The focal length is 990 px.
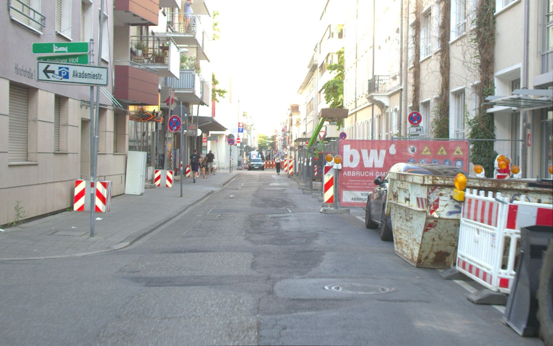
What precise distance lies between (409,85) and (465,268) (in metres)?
36.6

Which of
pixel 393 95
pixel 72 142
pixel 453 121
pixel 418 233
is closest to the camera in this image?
pixel 418 233

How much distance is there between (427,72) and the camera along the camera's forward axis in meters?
43.7

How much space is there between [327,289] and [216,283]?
1.38m

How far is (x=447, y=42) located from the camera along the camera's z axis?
131 ft

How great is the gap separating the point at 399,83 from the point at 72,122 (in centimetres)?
3296

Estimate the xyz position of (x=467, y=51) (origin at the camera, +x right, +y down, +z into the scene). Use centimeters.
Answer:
(688, -418, 3515)

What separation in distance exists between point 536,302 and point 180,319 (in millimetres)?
3096

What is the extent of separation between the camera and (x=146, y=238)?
59.0 ft

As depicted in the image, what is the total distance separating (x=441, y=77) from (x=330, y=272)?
29.2m

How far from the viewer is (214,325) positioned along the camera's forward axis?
27.9 ft

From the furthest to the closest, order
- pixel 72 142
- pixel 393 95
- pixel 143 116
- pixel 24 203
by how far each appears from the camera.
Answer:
1. pixel 393 95
2. pixel 143 116
3. pixel 72 142
4. pixel 24 203

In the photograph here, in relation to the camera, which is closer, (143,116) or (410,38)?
(143,116)

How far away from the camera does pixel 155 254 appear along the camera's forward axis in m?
15.1

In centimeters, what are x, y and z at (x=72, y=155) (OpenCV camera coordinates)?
(-481, -33, 2343)

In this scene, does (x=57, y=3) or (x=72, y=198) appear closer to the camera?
(x=57, y=3)

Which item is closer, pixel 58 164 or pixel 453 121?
pixel 58 164

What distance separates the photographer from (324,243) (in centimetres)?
1671

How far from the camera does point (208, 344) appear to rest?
7.78 meters

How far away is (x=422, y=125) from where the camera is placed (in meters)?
41.4

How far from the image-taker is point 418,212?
1339 cm

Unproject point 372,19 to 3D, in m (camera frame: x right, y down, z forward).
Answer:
(6.88, -10.45, 69.26)

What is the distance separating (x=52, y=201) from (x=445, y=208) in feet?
46.7
